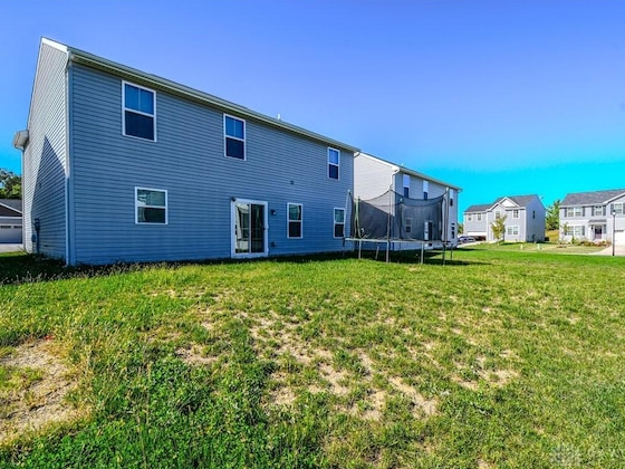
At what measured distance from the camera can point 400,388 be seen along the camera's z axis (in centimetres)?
296

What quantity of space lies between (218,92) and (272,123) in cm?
211

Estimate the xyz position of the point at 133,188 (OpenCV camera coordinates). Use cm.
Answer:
(-479, -124, 873)

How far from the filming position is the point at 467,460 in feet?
6.88

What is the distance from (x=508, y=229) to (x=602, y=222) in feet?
30.6

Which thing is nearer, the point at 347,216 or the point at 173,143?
the point at 173,143

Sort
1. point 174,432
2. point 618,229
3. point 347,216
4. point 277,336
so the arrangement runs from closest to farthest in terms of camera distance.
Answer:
point 174,432, point 277,336, point 347,216, point 618,229

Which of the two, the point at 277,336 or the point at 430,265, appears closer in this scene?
the point at 277,336

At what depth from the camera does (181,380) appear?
2770 mm

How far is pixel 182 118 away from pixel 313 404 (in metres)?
9.43

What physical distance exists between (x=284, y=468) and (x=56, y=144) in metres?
10.6

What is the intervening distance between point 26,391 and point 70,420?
644 millimetres

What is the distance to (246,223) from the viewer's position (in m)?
11.5

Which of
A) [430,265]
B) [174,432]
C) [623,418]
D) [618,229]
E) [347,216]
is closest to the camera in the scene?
[174,432]

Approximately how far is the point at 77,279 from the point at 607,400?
7.64m

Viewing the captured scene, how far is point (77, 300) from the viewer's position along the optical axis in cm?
455

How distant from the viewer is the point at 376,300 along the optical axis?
5324 mm

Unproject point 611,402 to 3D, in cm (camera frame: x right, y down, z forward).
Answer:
(264, 149, 283)

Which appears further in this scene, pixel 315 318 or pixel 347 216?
pixel 347 216

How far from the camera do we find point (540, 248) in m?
26.5

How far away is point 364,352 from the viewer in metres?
3.57

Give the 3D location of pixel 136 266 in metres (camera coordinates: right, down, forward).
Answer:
(-4.05, 0.74, 7.51)

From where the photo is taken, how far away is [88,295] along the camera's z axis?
4.84m
